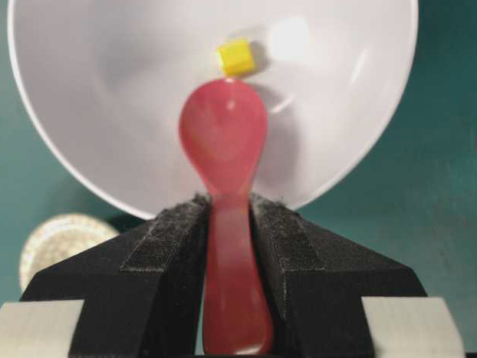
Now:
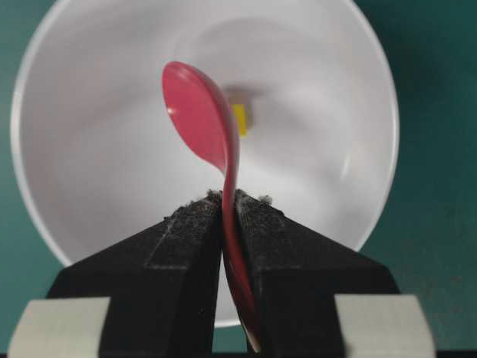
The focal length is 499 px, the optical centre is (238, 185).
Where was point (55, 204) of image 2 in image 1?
[43, 79]
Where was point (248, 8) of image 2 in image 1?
out of view
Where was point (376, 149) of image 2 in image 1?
[394, 13]
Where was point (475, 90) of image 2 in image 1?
out of view
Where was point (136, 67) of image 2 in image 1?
out of view
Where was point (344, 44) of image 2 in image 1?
out of view
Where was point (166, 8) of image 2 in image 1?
out of view
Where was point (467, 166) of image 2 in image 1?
out of view
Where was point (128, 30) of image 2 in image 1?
out of view
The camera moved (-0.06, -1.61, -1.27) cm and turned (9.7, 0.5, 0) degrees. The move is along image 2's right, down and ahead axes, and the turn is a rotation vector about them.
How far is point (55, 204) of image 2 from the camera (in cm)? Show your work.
In image 1: (43, 79)
Lens distortion: small
With the camera's turn undone = (43, 79) rotated by (-9.7, -0.5, 0) degrees = (42, 165)
Shift in y = 165 − 204 = -39 px
Pixels from centre = 165 − 185 = -20 px
Depth = (focal length × move down − pixels from centre × move ahead) / shift = (499 × (-1.61) − (-20) × (-1.27)) / (-39) = (-803.39 − 25.4) / (-39) = -828.79 / (-39) = 21.3 cm
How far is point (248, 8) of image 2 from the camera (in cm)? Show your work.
In image 1: out of view, so can't triangulate
Depth ≈ 22.9 cm
